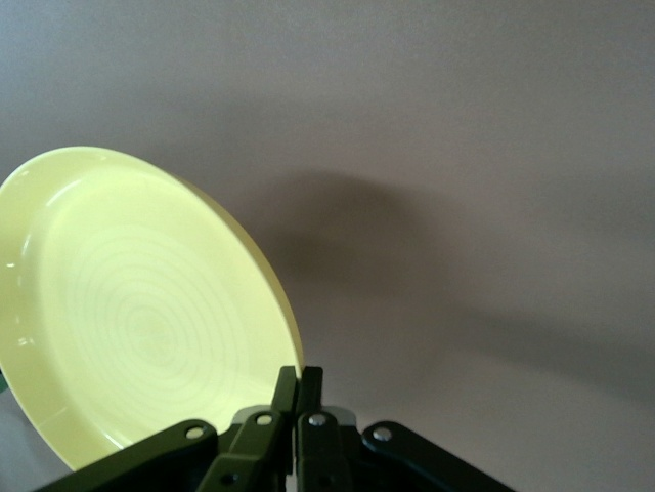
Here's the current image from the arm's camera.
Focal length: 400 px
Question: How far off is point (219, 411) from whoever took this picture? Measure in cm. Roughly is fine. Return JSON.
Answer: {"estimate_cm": 19}

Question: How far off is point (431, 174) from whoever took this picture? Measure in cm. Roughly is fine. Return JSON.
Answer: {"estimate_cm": 24}

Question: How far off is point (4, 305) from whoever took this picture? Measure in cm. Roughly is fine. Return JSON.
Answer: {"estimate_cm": 21}

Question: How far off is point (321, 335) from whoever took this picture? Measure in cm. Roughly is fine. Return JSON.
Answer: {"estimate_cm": 31}

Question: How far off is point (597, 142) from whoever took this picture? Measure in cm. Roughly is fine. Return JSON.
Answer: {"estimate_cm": 20}

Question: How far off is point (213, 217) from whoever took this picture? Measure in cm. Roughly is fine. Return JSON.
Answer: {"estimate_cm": 16}

